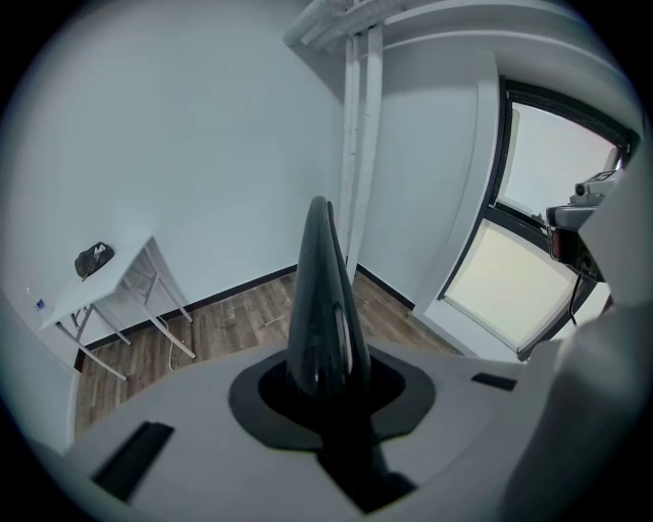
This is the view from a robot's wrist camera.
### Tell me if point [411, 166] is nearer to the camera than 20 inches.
no

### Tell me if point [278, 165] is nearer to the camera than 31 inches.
no

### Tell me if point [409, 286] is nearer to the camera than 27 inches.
no

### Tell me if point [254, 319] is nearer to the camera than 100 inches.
yes

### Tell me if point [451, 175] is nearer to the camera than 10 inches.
no

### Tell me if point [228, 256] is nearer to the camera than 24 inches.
no

